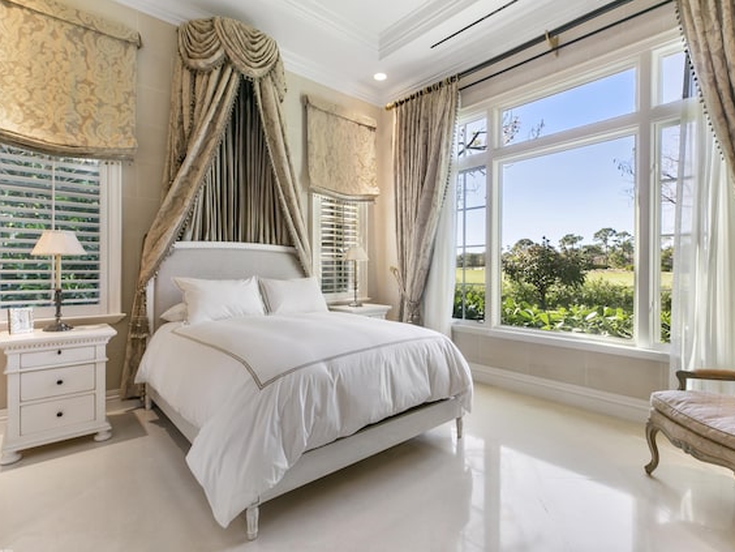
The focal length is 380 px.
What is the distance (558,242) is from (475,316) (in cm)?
115

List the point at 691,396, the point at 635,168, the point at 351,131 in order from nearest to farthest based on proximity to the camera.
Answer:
the point at 691,396
the point at 635,168
the point at 351,131

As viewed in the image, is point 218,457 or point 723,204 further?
point 723,204

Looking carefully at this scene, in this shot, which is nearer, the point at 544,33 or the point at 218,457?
the point at 218,457

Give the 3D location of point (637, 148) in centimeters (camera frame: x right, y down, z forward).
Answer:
(213, -100, 295)

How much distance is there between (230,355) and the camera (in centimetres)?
194

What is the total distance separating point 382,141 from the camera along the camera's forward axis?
498 centimetres

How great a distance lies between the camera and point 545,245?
3589mm

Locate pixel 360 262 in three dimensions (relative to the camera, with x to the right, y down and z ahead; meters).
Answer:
(-0.08, -0.16, 4.78)

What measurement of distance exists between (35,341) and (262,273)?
69.1 inches

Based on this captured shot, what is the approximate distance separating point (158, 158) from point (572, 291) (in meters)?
3.81

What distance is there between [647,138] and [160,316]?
4.04 m

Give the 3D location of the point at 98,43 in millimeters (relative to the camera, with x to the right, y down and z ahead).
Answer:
(-2017, -1740, 2934)

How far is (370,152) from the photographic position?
479 cm

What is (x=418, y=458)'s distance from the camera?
2.34m

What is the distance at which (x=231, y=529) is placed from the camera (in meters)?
1.70

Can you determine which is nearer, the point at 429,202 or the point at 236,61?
the point at 236,61

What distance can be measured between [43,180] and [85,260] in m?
0.61

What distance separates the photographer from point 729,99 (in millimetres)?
2265

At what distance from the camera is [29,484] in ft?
6.76

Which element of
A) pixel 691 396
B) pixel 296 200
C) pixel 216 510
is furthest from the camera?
pixel 296 200

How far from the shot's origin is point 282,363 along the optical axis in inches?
70.7

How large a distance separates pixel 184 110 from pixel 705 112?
3875mm
